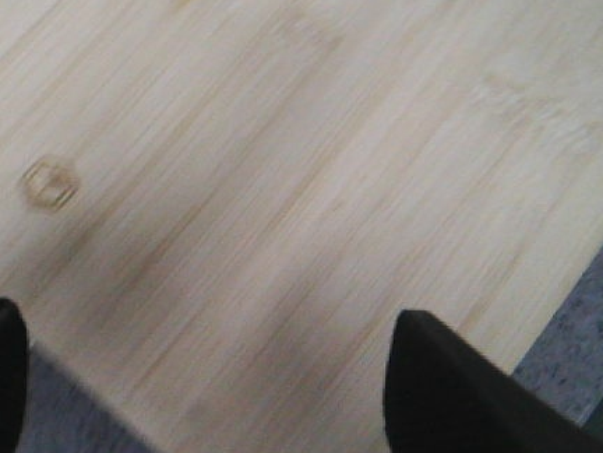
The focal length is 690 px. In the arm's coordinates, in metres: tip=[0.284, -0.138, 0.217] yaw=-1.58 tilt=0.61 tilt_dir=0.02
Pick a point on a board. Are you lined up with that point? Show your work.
Board: pixel (217, 158)
Spot straight below the gripper: (206, 347)
Gap right in the image ≈ 0.001 m
Gap up in the image ≈ 0.056 m
Image right, in the arm's axes = (cos(yaw), sin(yaw)) = (cos(-1.58), sin(-1.58)) = (-0.009, -1.000)
Image up, in the arm's axes = (-sin(yaw), cos(yaw)) = (1.000, -0.009)
Move = gap right × image right + gap up × image up = 0.001 × (-0.009, -1.000) + 0.056 × (1.000, -0.009) = (0.056, -0.002) m
Goal = tip + move = (0.284, -0.138) + (0.056, -0.002) = (0.340, -0.140) m
Distance to move = √(0.056² + (-0.002)²) = 0.056 m
Lined up (within 0.02 m)? 0.056 ≥ 0.02, so no
